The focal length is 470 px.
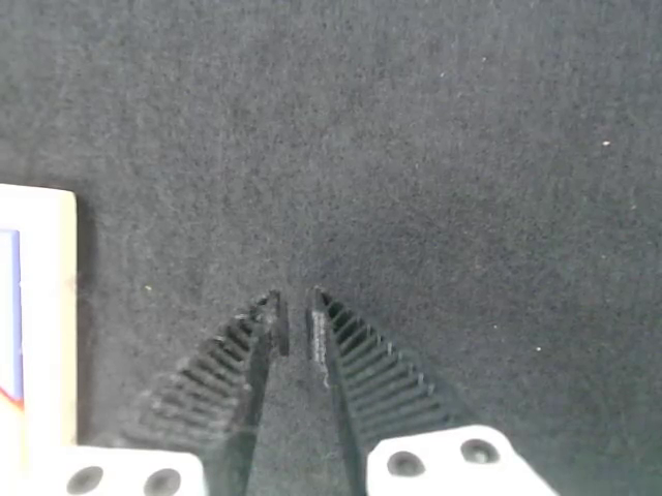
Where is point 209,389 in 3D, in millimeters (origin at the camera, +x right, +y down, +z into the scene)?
(-22, 28, 90)

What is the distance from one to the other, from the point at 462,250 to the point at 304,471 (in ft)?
0.271

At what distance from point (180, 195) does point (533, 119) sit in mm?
99

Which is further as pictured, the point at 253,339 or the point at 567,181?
the point at 567,181

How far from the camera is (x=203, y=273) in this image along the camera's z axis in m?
0.135

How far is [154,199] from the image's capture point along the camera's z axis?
131 millimetres

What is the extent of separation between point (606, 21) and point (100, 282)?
0.156 metres

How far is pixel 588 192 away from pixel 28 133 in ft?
0.508

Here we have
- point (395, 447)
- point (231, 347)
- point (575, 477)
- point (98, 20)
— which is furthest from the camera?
point (575, 477)

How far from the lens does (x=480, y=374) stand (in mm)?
141

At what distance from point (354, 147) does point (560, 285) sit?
72mm

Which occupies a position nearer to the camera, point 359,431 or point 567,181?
point 359,431

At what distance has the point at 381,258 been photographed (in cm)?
13.4

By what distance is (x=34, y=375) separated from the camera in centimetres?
12.8

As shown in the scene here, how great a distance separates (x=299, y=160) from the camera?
0.426 feet

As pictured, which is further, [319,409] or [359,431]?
[319,409]

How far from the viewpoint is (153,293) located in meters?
0.135

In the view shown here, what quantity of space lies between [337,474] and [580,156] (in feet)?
0.386

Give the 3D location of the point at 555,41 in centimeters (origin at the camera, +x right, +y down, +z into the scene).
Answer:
(6.2, -5.3, 12.6)

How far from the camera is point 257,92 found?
0.415 feet

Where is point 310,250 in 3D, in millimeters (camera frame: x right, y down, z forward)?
(-4, 3, 134)

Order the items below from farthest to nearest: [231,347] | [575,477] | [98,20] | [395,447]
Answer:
[575,477] > [98,20] > [231,347] > [395,447]

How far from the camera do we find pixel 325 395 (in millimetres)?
140
